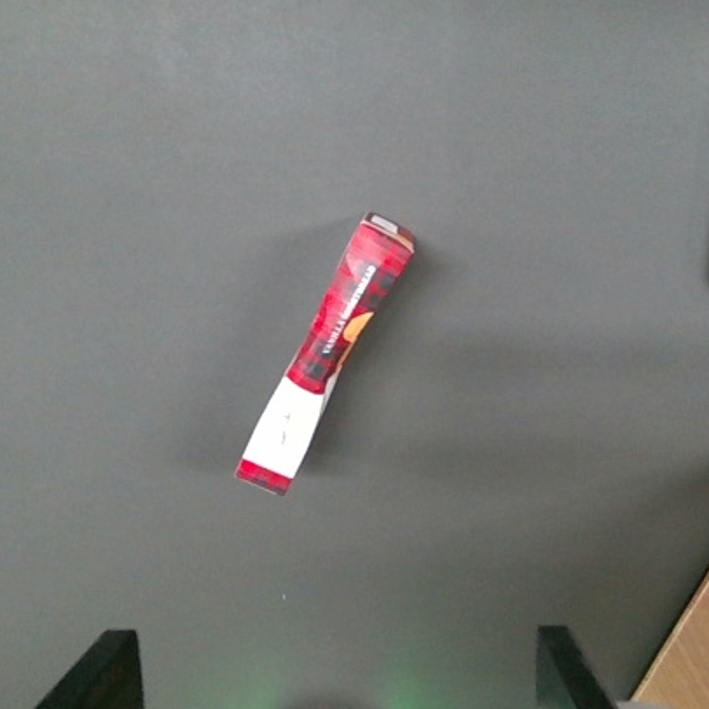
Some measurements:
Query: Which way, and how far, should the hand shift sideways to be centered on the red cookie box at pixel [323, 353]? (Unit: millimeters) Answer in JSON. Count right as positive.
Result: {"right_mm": -28}
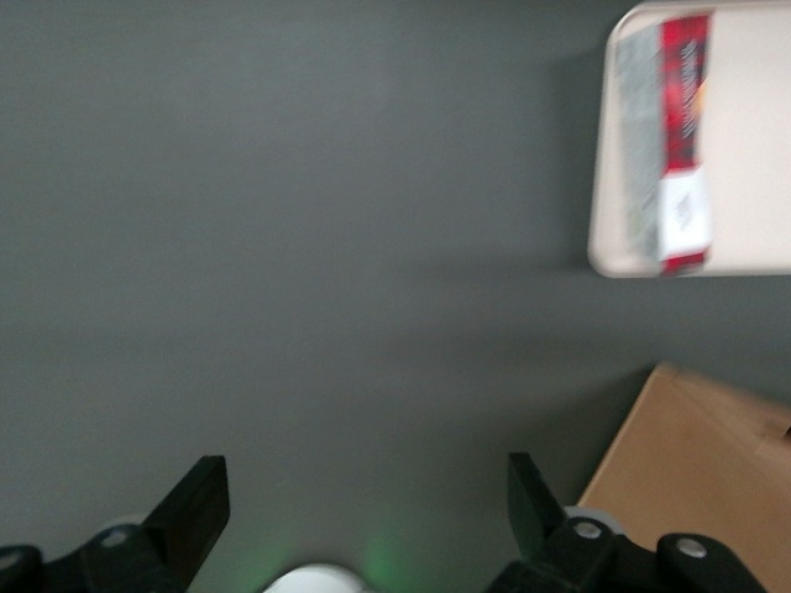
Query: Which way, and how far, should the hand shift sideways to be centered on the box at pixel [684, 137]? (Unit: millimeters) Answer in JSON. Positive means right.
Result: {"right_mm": 264}
